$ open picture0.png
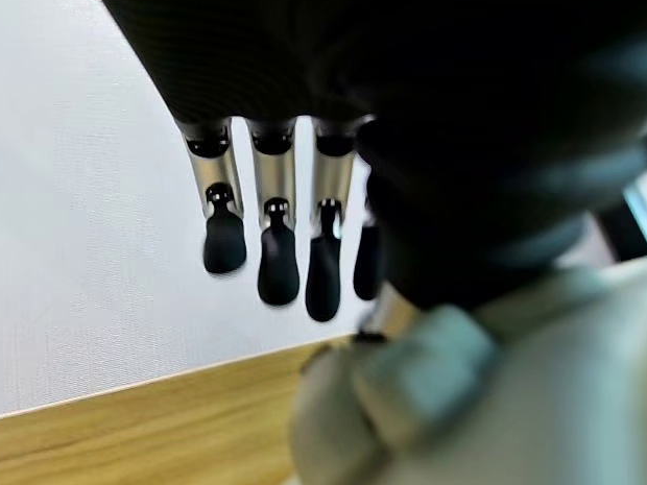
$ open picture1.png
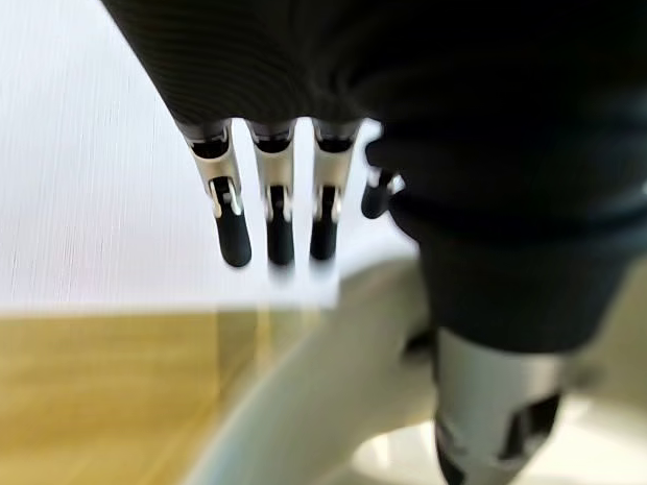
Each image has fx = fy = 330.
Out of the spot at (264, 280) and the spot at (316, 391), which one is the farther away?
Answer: Measured from the camera, the farther of the spot at (264, 280) and the spot at (316, 391) is the spot at (264, 280).
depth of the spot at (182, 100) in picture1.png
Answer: Judging by eye, the spot at (182, 100) in picture1.png is 78 millimetres from the camera.
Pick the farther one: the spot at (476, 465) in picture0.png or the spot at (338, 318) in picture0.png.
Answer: Of the spot at (476, 465) in picture0.png and the spot at (338, 318) in picture0.png, the one sitting further away is the spot at (338, 318) in picture0.png.
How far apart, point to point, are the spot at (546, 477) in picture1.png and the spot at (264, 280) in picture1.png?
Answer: As the crow flies, the spot at (546, 477) in picture1.png to the spot at (264, 280) in picture1.png is 148 millimetres.
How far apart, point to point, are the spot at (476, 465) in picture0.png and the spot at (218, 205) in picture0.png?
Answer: The distance separating the spot at (476, 465) in picture0.png and the spot at (218, 205) in picture0.png is roughly 136 millimetres.
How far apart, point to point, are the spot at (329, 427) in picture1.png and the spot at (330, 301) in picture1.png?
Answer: distance from the spot at (329, 427) in picture1.png to the spot at (330, 301) in picture1.png is roughly 63 millimetres
